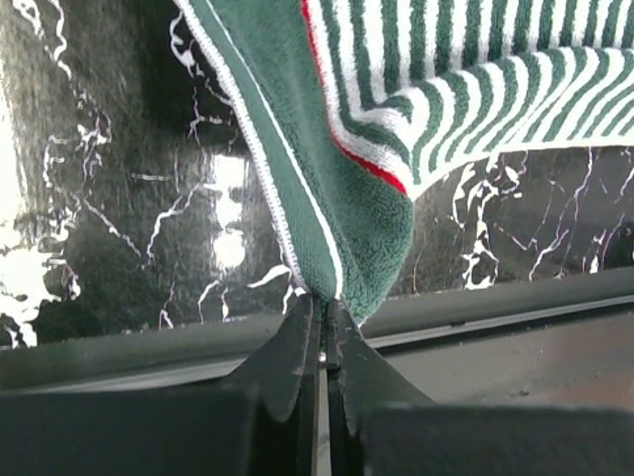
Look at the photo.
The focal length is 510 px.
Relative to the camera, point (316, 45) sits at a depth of 22.4 centimeters.
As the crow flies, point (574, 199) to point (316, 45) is 21.3 centimeters.
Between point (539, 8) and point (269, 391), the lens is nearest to point (269, 391).
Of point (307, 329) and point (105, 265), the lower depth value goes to point (307, 329).
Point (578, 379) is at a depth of 41.8 centimeters.
